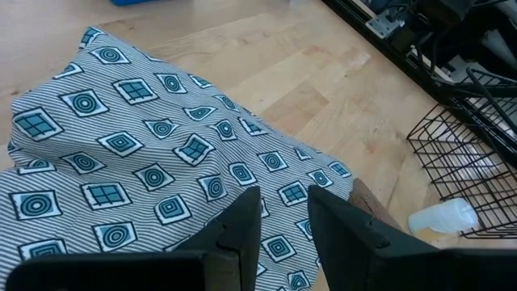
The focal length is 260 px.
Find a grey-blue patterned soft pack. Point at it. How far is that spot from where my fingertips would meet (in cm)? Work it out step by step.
Where the fingertips would meet: at (284, 194), depth ≈ 11.0 cm
Grey-blue patterned soft pack: at (139, 150), depth ≈ 15.3 cm
Forward = object depth - fingertip depth = 15.3 - 11.0 = 4.3 cm
Right of the fingertips ≈ -8.1 cm
Down from the fingertips ≈ -1.8 cm
Distance = sqrt(forward^2 + right^2 + down^2) = sqrt(4.3^2 + (-8.1)^2 + (-1.8)^2) = 9.3 cm
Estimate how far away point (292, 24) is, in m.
0.470
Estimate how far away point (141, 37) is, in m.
0.296
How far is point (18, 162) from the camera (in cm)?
14.9
